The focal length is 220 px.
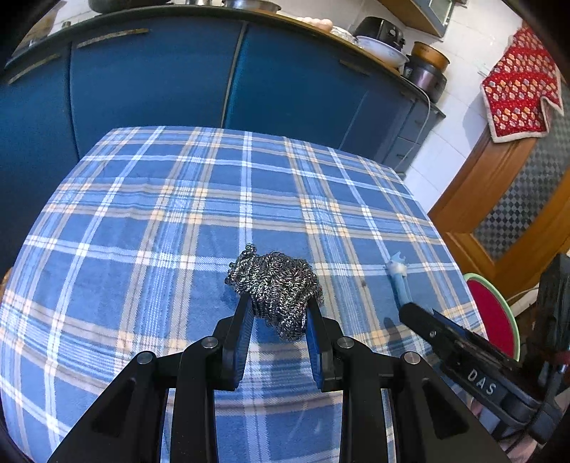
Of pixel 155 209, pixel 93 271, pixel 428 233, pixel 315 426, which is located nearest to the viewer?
pixel 315 426

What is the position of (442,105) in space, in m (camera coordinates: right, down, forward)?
(0.979, -0.833, 0.848)

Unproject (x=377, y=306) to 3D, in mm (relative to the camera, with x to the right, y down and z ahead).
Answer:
(87, 56, 176)

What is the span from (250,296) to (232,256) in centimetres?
7.0

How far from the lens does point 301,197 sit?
246mm

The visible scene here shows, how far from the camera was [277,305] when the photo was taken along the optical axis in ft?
0.341

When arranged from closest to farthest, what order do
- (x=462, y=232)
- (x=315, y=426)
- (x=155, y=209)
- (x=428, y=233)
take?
(x=315, y=426) < (x=155, y=209) < (x=428, y=233) < (x=462, y=232)

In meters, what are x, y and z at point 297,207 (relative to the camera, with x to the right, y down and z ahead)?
(0.019, -0.038, 0.233)

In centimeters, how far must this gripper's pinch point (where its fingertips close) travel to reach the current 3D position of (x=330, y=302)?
5.7

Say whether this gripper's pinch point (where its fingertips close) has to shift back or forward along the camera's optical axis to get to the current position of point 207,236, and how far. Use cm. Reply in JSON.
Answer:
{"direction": "forward", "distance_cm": 5.0}

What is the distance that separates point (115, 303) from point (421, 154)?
1543 millimetres

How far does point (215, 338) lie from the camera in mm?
80

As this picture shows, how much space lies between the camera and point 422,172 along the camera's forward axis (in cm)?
114.3

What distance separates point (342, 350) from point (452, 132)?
4.786 feet

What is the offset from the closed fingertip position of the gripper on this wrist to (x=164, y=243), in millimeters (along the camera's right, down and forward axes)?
(-95, -35, 34)

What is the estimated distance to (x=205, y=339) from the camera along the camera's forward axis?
8.0cm

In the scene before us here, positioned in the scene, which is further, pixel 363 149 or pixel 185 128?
pixel 363 149

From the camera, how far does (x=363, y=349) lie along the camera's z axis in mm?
73

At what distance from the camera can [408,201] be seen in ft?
1.091

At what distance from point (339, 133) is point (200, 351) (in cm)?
80.4

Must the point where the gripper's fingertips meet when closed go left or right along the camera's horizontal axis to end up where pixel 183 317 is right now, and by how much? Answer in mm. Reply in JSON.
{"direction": "left", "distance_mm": 65}

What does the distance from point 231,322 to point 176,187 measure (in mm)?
174

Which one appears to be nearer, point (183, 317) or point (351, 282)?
point (183, 317)

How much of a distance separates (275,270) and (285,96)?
559 millimetres

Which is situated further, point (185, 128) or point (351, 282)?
point (185, 128)

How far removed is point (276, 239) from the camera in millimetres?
198

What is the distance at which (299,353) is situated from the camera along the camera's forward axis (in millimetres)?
136
